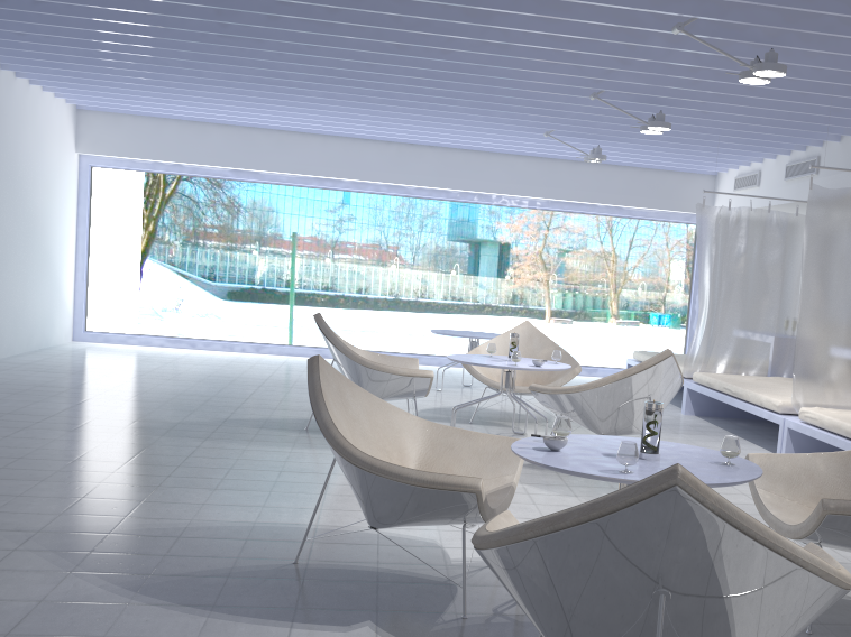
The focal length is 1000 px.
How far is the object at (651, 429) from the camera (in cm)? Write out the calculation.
Endpoints: (654, 401), (648, 454)
Real size ≈ 17.5 cm
Size in pixels = √((654 - 648)² + (454 - 401)²) = 53 px
Depth = focal length · real size / size in pixels = 1000 · 17.5 / 53 = 330.2 cm
